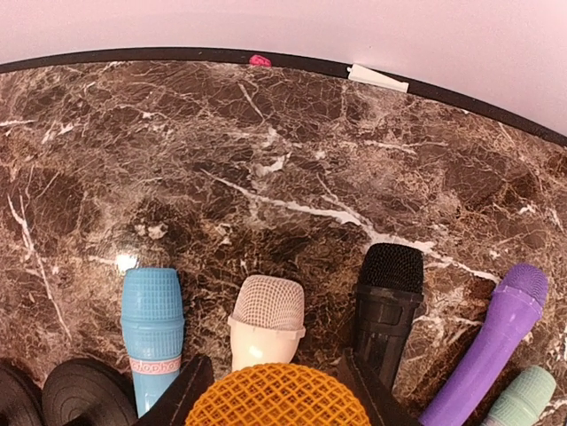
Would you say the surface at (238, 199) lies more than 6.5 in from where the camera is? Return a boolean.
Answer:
True
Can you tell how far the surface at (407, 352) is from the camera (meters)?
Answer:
0.204 m.
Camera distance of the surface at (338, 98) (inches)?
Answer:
10.0 in.
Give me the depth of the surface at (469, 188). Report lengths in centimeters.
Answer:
23.5 cm.
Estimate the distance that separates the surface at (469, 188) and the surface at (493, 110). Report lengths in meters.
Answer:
0.126 m.
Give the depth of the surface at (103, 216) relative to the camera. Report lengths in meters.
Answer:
0.231 m.
